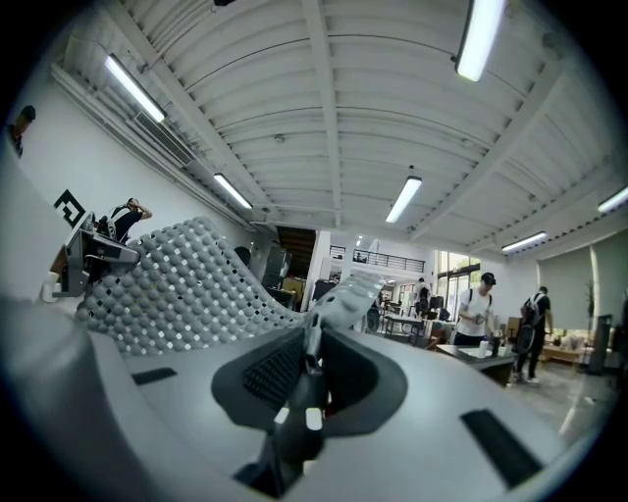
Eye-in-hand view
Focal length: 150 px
1. Out of pixel column 288, row 123 and pixel column 375, row 224, which one is the farther away?
pixel column 375, row 224
2. Estimate depth: pixel column 211, row 180. Use metres. A rough figure will do.
2.7
3. Tell me the distance between the camera and pixel column 391, row 183. Use metres. A rough figure will do.
2.0
4. Which is farther from the spot the photo was taken from, pixel column 400, row 165 or pixel column 285, row 218?
pixel column 285, row 218
5. Say the depth of pixel column 429, row 190. Use metres. A rough figure will do.
1.9
